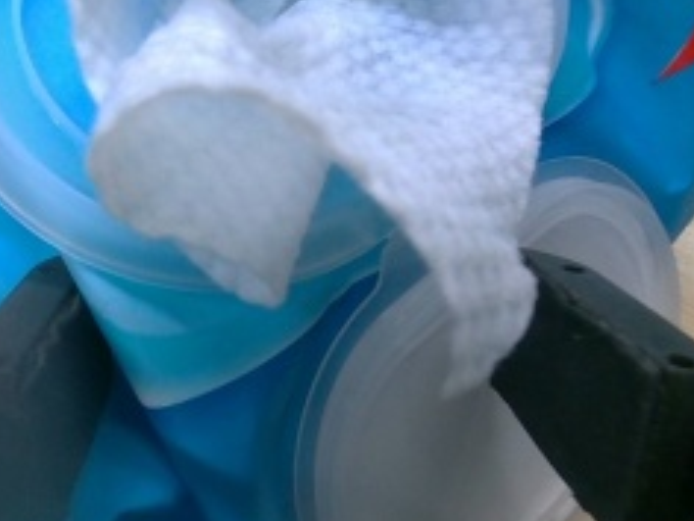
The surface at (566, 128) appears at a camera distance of 12cm.
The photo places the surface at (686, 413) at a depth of 7cm.
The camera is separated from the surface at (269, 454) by 8cm.
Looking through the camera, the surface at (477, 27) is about 7cm away.
